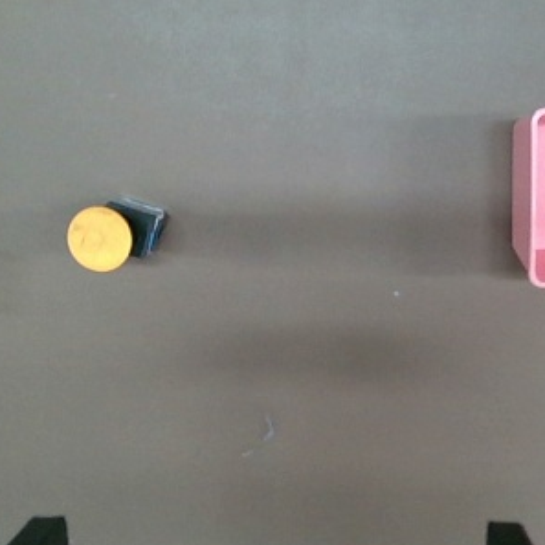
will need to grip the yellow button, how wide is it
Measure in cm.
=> 3.9
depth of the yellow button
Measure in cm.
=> 41.9
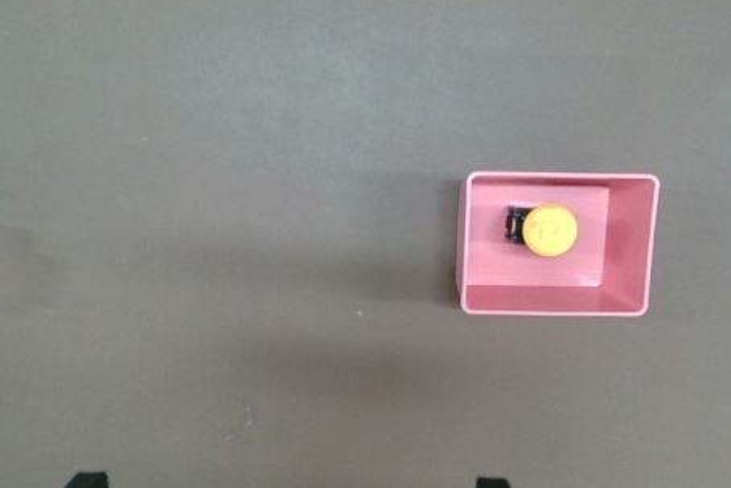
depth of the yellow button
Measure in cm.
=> 45.7
